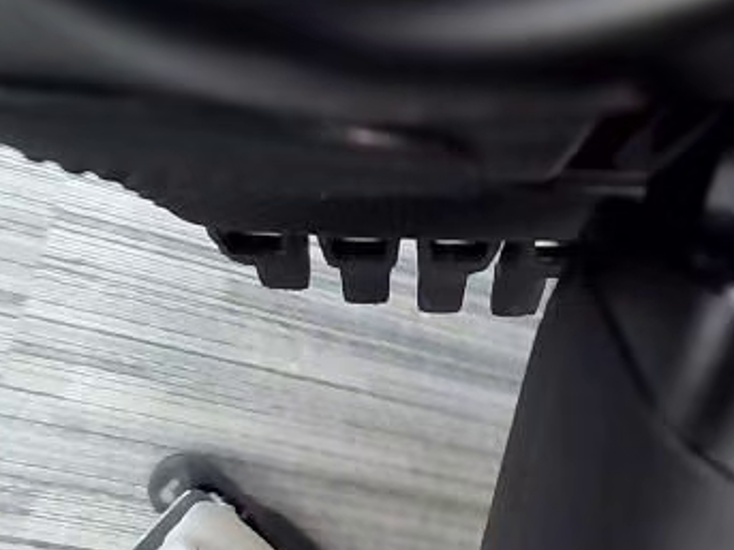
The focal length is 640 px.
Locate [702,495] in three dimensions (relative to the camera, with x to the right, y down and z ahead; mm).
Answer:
(26, 17, 46)

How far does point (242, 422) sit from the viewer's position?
0.572 metres

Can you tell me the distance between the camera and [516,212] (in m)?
0.069

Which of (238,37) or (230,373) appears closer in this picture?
(238,37)

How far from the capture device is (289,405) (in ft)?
1.911

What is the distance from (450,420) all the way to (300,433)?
5.65 inches

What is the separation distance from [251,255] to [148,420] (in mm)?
492

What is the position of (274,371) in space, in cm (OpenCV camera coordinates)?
(-8.5, 9.0, 59.0)

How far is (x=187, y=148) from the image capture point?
0.060 metres

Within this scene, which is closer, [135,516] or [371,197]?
[371,197]

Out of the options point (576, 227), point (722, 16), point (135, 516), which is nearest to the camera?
point (722, 16)

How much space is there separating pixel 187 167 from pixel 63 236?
590mm

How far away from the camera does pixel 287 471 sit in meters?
0.565

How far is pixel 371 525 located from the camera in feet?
1.839

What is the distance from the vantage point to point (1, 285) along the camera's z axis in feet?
1.893

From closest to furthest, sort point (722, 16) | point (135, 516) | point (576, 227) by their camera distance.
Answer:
point (722, 16)
point (576, 227)
point (135, 516)

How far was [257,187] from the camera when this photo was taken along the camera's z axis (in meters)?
0.068

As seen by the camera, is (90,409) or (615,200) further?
(90,409)

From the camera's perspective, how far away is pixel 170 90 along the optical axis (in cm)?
5.3

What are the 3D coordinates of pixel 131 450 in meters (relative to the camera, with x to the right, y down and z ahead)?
(-0.203, 0.152, 0.552)

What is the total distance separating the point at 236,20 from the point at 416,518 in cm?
57.7

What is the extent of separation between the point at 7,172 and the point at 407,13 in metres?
0.646

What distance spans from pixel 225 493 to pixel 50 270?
248 mm
